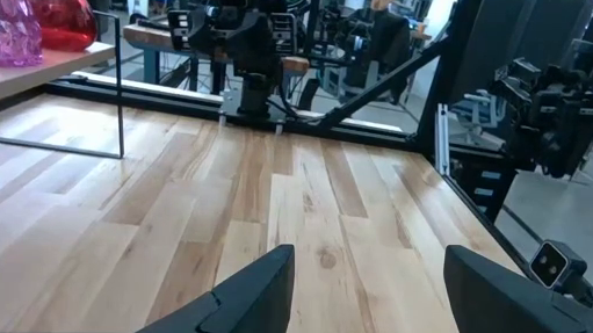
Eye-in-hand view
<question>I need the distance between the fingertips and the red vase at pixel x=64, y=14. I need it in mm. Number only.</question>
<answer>435</answer>
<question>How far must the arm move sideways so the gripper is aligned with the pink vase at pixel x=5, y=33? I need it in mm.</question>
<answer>269 left</answer>
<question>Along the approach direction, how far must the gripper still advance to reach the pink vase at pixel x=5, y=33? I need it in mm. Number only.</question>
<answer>214</answer>
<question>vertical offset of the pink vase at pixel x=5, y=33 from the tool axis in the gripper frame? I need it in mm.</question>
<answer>76 up</answer>
